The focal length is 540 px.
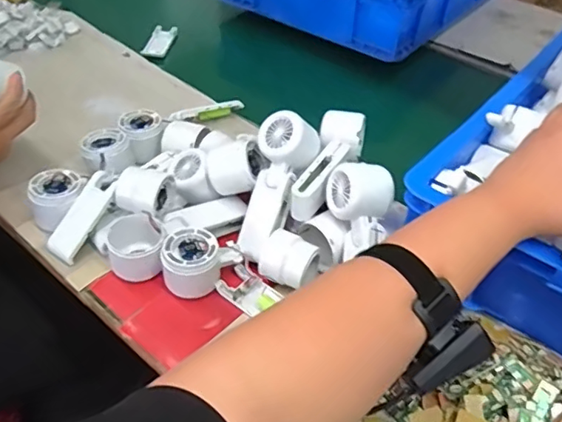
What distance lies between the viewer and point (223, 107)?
783 millimetres

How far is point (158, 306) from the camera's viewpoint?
55.2 centimetres

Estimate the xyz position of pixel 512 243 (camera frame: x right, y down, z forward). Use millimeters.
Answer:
(184, 26, 430)

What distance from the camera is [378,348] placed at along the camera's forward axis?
0.358m

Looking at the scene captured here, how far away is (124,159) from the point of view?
665 millimetres

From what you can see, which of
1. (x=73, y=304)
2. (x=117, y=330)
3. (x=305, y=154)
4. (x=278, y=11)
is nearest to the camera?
(x=117, y=330)

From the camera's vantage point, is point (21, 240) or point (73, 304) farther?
point (73, 304)

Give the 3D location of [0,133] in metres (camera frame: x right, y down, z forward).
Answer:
(-0.324, -0.089, 0.625)

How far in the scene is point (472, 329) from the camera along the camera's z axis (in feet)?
1.352

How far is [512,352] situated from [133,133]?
0.496 metres

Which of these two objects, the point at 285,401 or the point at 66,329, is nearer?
the point at 285,401

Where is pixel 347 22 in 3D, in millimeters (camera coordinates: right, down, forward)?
(112, -319, 918)

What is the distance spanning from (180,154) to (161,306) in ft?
0.622

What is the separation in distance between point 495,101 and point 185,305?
42.0 centimetres

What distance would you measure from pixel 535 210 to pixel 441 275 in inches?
3.95

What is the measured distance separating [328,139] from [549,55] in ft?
1.066

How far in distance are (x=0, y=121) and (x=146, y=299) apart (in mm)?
276

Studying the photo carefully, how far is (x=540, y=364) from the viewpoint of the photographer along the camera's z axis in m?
0.483

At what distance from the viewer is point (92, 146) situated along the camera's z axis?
0.662 metres

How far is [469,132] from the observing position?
585mm

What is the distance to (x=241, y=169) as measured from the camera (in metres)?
0.607

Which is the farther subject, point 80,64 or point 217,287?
point 80,64

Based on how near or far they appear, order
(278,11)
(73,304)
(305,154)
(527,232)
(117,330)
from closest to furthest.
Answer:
(527,232) < (117,330) < (305,154) < (73,304) < (278,11)
